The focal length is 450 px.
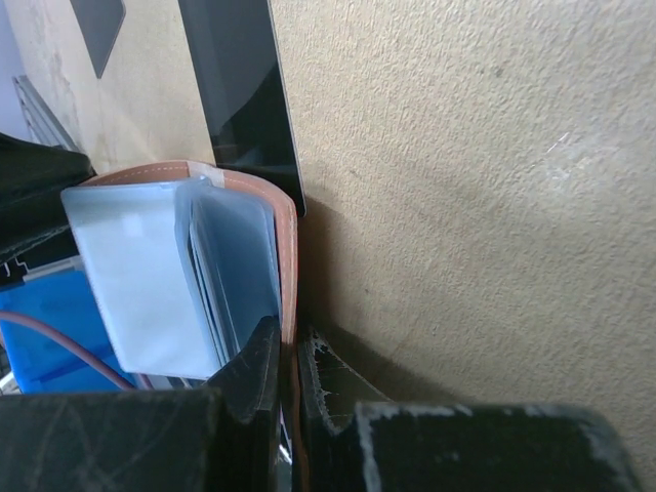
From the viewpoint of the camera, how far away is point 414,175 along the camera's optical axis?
9.4cm

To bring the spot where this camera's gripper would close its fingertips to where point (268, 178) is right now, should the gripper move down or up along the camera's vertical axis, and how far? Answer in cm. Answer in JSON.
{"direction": "up", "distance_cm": 5.0}

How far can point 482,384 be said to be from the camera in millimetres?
98

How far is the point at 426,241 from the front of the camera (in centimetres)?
9.7

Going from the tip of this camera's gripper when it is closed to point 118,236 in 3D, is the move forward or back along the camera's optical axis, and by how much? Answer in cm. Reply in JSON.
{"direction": "forward", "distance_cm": 3.0}

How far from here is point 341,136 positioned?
10.7cm

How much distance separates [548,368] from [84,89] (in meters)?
0.325

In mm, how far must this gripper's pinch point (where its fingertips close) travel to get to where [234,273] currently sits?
35

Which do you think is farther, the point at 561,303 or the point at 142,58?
the point at 142,58

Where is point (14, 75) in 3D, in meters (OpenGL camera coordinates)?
(-0.402, 0.219, -0.542)

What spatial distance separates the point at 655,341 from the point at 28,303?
2.116ft

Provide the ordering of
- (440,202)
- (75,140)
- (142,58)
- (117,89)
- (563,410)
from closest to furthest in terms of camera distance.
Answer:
(563,410), (440,202), (142,58), (117,89), (75,140)

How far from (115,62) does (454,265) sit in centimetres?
21.5

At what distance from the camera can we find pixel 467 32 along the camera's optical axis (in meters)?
0.075

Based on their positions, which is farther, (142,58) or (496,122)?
(142,58)

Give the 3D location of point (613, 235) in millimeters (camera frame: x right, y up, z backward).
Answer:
(42, 2, -68)

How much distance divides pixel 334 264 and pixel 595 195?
0.071 meters

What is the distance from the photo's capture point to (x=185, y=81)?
166mm

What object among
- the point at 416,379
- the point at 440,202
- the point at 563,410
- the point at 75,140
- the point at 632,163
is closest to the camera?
the point at 563,410

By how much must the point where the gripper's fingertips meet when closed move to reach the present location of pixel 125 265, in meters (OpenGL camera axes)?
(-0.074, 0.020, -0.035)

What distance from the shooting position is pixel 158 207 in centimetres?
16.8

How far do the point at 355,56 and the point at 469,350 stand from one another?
6.8 centimetres

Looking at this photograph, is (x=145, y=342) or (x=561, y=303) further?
(x=145, y=342)

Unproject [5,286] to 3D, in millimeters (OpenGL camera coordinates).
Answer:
(-265, -33, -344)

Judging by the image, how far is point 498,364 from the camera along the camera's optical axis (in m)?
0.092

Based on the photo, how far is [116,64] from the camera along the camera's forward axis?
224 mm
